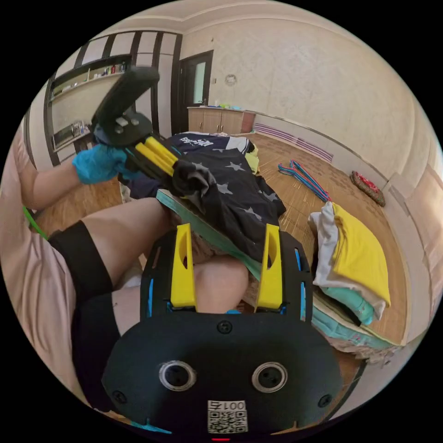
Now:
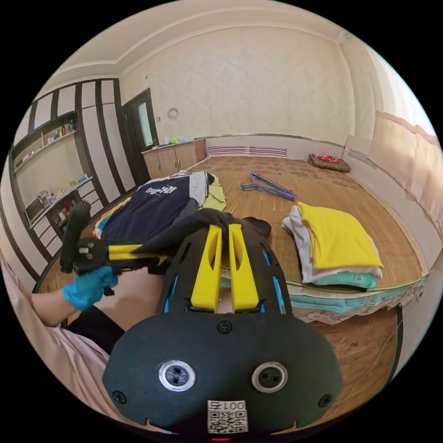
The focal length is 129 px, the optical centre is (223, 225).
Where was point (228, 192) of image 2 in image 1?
[263, 167]
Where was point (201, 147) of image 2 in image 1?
[249, 120]
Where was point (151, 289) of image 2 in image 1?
[148, 228]
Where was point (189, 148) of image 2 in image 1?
[237, 117]
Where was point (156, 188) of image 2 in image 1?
[192, 139]
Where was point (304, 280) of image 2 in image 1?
[315, 282]
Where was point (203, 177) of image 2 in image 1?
[243, 143]
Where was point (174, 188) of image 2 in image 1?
[210, 143]
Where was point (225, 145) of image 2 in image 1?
[274, 127]
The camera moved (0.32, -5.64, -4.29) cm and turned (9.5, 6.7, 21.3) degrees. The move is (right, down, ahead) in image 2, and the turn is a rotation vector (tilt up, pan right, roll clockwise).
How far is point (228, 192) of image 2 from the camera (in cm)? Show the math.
Same point in image 1: (263, 167)
Lens distortion: too large to triangulate
Depth: about 79.4 cm
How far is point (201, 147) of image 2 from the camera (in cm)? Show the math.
Same point in image 1: (249, 120)
Lens distortion: too large to triangulate
Depth: about 179.9 cm
